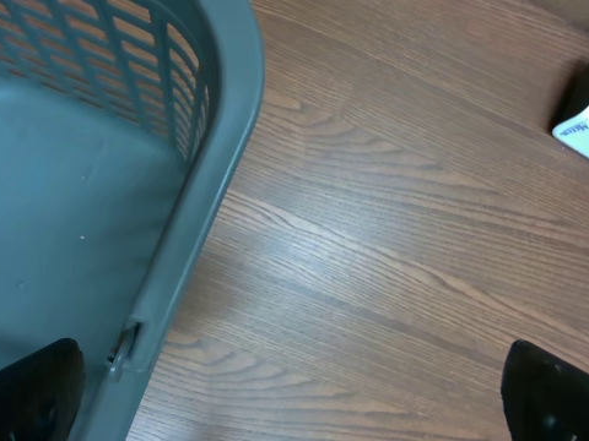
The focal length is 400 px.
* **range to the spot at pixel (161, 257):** 0.15 m
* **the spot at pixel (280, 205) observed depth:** 0.44 m
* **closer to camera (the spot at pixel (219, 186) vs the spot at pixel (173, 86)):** The spot at pixel (219, 186)
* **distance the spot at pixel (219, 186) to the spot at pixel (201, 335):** 0.30 m
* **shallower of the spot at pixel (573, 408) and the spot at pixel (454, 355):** The spot at pixel (573, 408)
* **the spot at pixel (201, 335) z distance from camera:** 0.42 m
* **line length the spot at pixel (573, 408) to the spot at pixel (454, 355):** 0.44 m
